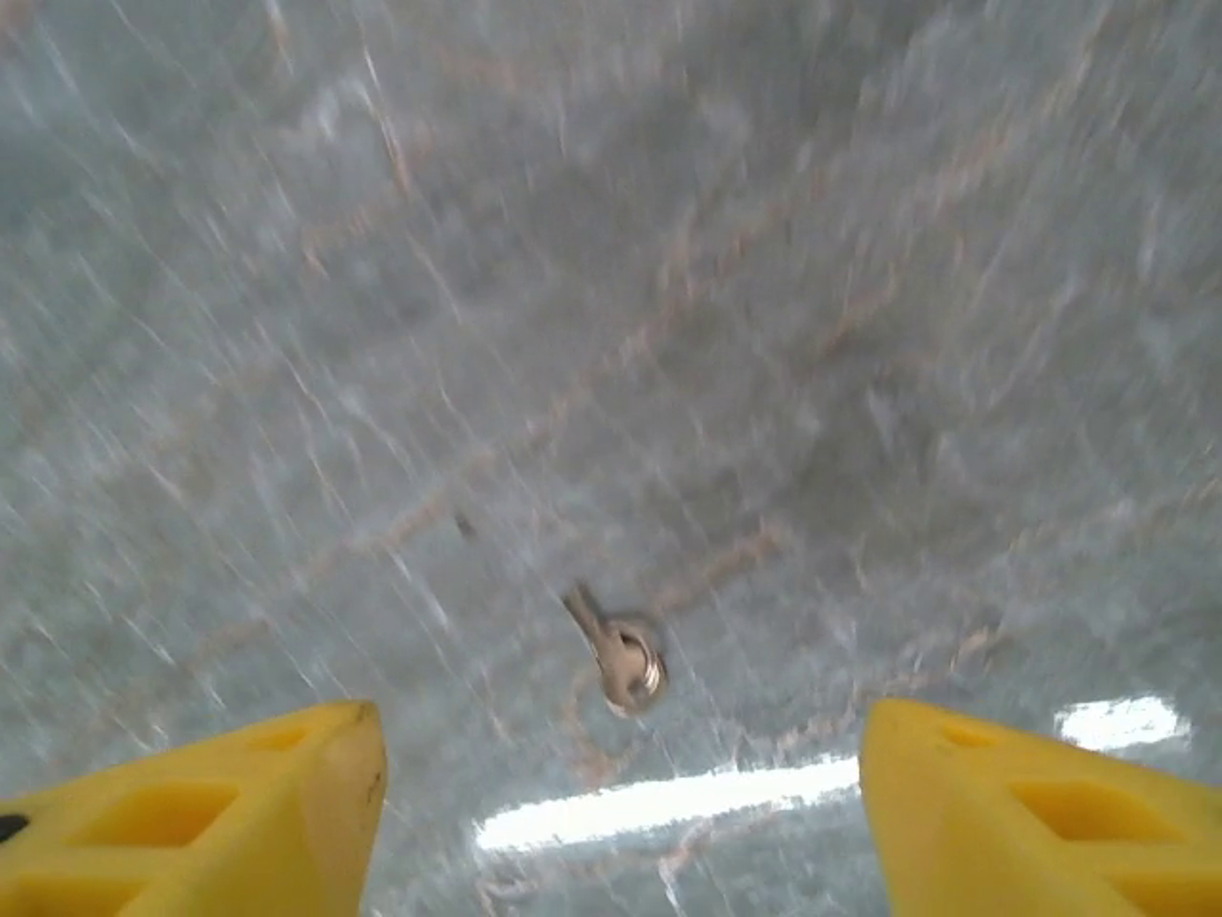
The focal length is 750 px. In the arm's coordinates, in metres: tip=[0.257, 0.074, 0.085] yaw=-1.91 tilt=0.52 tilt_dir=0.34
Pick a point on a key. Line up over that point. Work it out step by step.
Key: pixel (621, 656)
Where the gripper would land: (729, 604)
Gap right in the image ≈ -0.024 m
Gap up in the image ≈ -0.014 m
Image right, in the arm's axes = (cos(yaw), sin(yaw)) = (cos(-1.91), sin(-1.91)) = (-0.333, -0.943)
Image up, in the arm's axes = (-sin(yaw), cos(yaw)) = (0.943, -0.333)
Move = gap right × image right + gap up × image up = -0.024 × (-0.333, -0.943) + (-0.014) × (0.943, -0.333) = (-0.005, 0.027) m
New position = tip + move = (0.257, 0.074) + (-0.005, 0.027) = (0.252, 0.101) m
Distance to move = √((-0.005)² + 0.027²) = 0.027 m
Lined up already (within 0.02 m)? 0.027 ≥ 0.02, so no
